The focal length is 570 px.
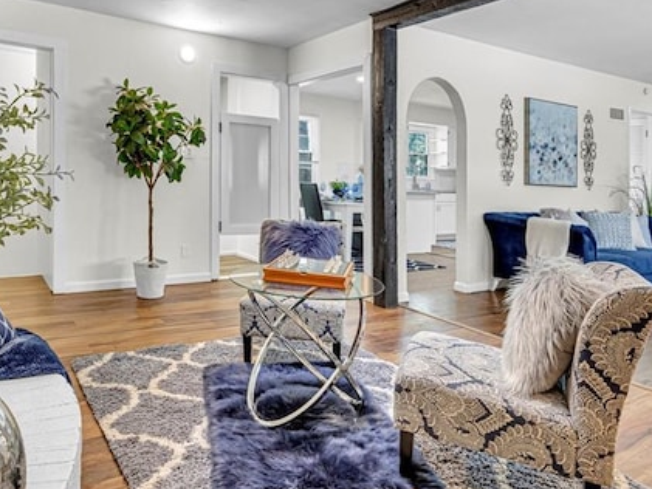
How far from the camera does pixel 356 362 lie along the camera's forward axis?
10.4 ft

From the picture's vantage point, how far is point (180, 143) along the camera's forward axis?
5.37 meters

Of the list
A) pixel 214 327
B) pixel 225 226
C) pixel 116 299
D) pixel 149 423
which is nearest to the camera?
pixel 149 423

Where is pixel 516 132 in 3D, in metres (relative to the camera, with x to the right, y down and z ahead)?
(1.97, -1.16, 6.13)

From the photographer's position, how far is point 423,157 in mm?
10234

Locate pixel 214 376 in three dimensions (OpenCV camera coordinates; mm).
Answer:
(-569, 674, 2849)

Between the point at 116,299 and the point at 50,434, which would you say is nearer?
the point at 50,434

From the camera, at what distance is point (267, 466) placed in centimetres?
194

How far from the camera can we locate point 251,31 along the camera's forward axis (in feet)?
17.8

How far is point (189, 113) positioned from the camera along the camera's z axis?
5.50 metres

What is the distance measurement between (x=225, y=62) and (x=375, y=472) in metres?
4.72

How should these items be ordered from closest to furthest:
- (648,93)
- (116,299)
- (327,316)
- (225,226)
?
(327,316) → (116,299) → (225,226) → (648,93)

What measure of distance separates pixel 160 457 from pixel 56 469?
2.37 ft

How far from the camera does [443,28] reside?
5.28 meters

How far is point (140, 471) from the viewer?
6.24 feet

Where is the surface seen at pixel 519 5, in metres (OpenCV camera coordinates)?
(1.51, -1.88, 4.67)

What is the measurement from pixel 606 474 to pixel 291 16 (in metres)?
4.31

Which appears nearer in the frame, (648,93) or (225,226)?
(225,226)

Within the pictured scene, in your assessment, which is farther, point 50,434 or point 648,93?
point 648,93

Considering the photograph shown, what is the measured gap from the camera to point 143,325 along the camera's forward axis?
12.8 feet

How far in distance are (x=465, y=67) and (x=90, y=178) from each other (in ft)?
12.0

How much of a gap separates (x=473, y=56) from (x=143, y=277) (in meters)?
3.77

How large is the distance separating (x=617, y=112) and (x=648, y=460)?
6029mm
